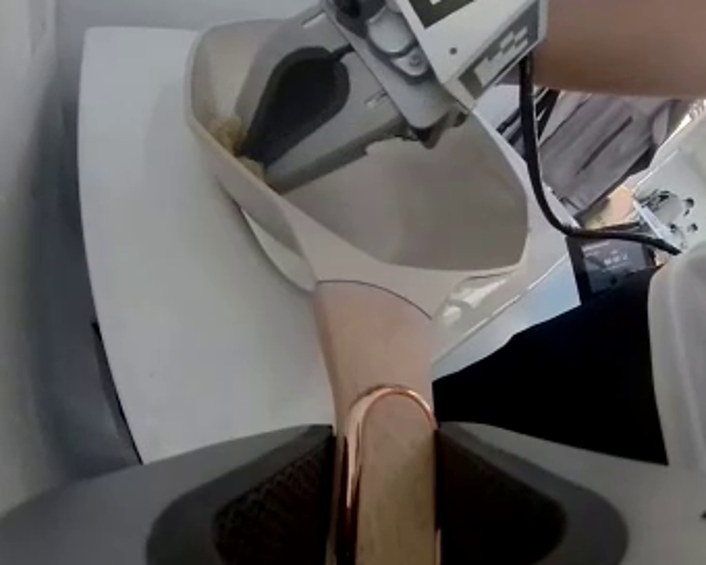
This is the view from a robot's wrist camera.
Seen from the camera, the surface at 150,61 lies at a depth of 24.0cm.
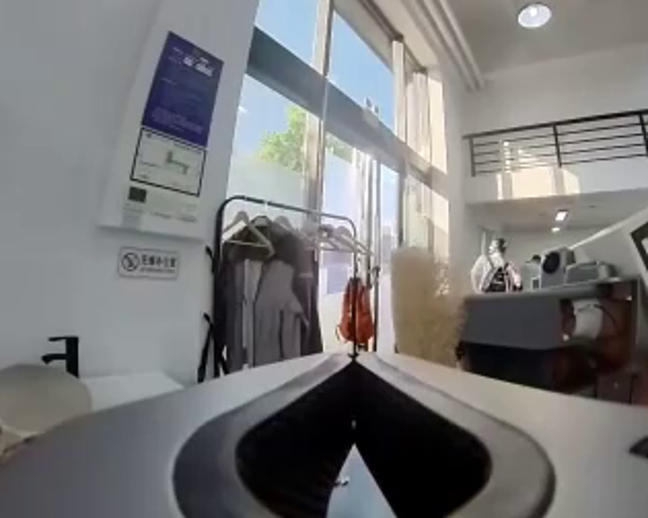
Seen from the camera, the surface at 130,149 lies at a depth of 102.9cm.
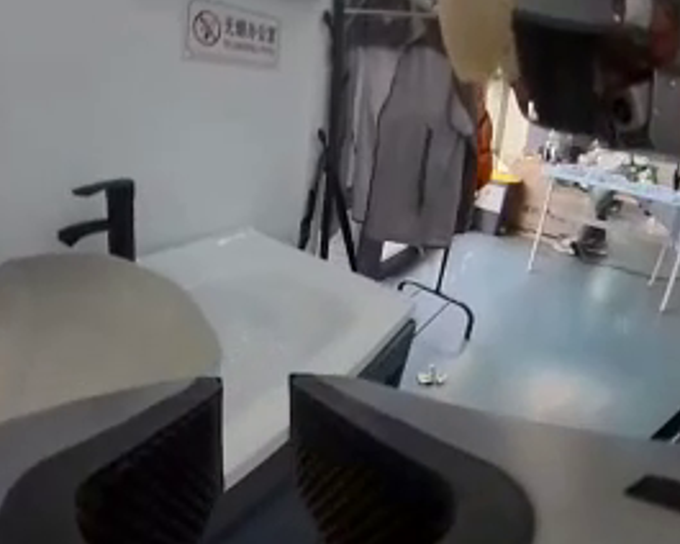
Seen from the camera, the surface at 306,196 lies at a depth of 97.3cm.
